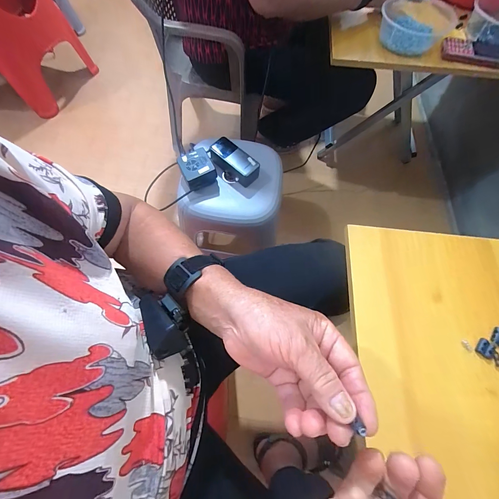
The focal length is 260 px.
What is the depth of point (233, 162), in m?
0.64
